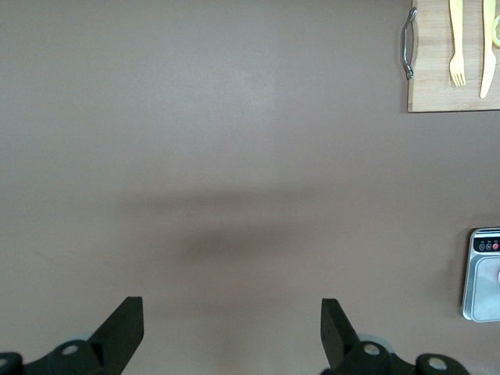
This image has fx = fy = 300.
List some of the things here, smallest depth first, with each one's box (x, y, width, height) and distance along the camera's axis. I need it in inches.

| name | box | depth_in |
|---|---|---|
| yellow fork | [449, 0, 17, 87] | 21.4 |
| wooden tray | [408, 0, 92, 112] | 21.7 |
| silver digital scale | [462, 227, 38, 96] | 24.2 |

